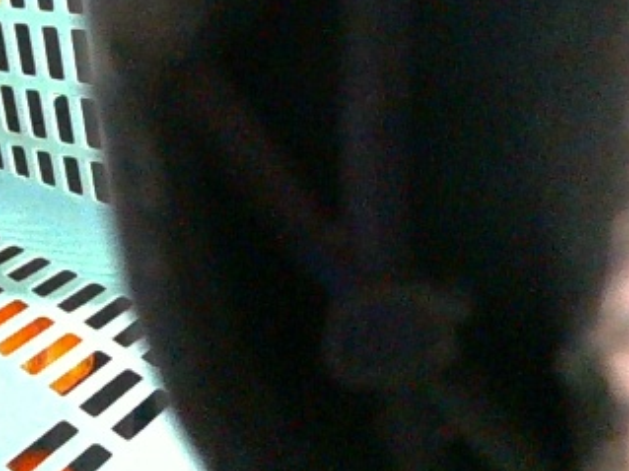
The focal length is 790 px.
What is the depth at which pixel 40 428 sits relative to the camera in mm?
239

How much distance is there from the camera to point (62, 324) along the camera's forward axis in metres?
0.28

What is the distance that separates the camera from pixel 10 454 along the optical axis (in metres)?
0.23

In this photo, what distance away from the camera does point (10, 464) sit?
9.03 inches

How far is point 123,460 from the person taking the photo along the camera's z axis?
0.23 m

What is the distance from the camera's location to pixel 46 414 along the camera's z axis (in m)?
0.24

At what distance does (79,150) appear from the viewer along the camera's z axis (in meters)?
0.31

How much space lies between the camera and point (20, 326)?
275 mm
